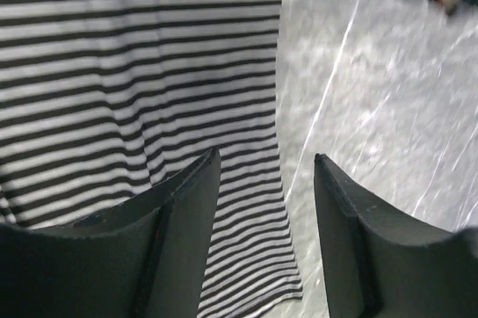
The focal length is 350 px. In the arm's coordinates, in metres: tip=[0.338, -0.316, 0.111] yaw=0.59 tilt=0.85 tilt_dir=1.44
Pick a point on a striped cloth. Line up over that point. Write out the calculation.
Striped cloth: at (139, 10)
Where the gripper would land: (183, 112)
Gap right in the picture: about -0.022 m
Gap up in the picture: about 0.063 m
Picture right, in the arm's axes = (cos(yaw), sin(yaw)) = (cos(0.59), sin(0.59)) = (0.831, 0.556)
Picture up, in the arm's axes = (-sin(yaw), cos(yaw)) = (-0.556, 0.831)
Move = gap right * picture right + gap up * picture up = -0.022 * (0.831, 0.556) + 0.063 * (-0.556, 0.831) = (-0.053, 0.040) m
Goal = tip + move = (0.338, -0.316) + (-0.053, 0.040) = (0.285, -0.276) m
Distance to move = sqrt((-0.053)^2 + 0.040^2) = 0.066 m
Lined up before moving (within 0.02 m)? 0.066 >= 0.02, so no
